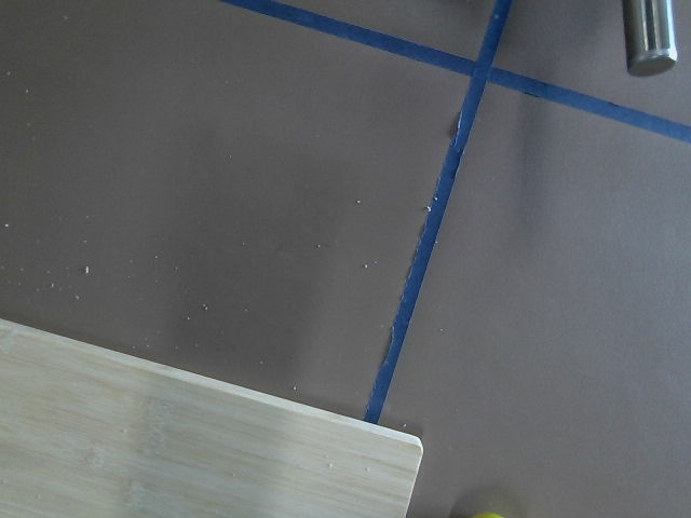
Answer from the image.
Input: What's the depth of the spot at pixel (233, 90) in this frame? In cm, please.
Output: around 33.2 centimetres
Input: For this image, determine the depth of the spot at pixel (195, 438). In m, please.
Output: around 0.325 metres
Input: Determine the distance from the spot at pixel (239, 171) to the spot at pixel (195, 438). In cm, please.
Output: around 17.8 centimetres
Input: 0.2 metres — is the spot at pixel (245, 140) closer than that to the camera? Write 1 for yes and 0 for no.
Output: 0
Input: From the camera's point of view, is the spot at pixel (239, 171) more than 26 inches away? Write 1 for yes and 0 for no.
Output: 0
